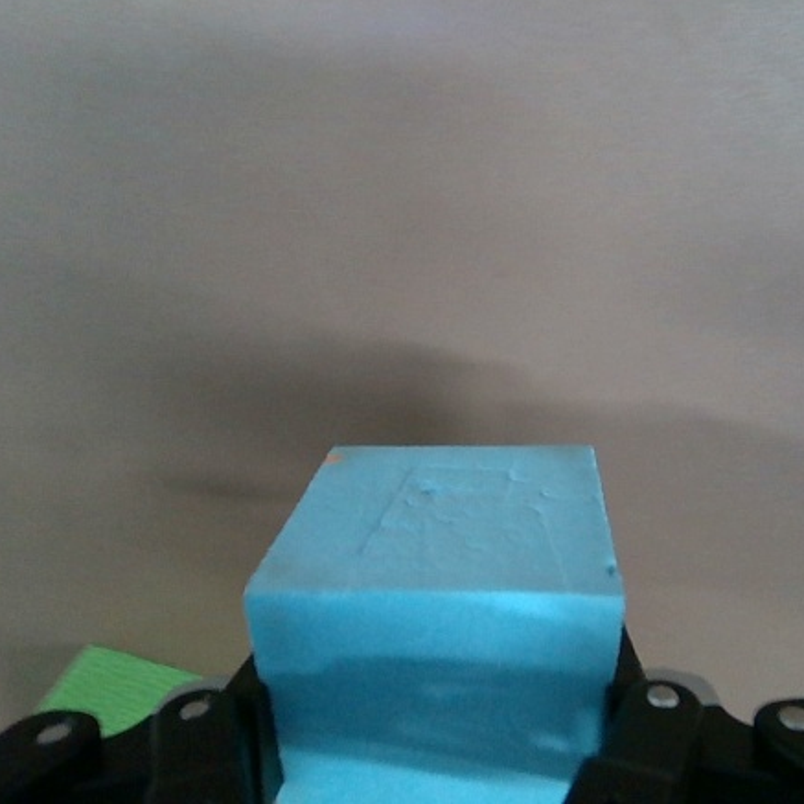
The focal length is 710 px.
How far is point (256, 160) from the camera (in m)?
0.210
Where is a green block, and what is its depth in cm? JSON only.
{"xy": [124, 685], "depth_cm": 27.9}
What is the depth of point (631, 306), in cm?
22.2
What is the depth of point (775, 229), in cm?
21.0
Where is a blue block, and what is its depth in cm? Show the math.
Pixel: (435, 602)
Edges: (249, 624), (620, 624)
Size in pixels = 620 − 249 = 371 px
Actual size ≈ 5.8 cm
Depth = focal length × actual size / size in pixels = 710 × 5.8 / 371 = 11.1 cm
